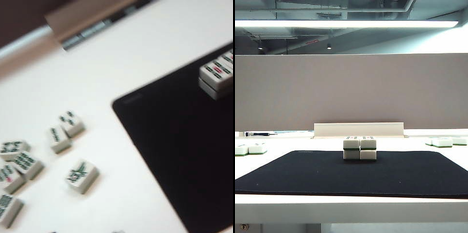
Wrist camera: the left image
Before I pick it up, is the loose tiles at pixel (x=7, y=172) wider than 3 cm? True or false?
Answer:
true
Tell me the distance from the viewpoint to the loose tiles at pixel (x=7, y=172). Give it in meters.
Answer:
About 0.430 m from the camera.
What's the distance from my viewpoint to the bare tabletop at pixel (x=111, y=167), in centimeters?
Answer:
Maybe 40.3 cm.
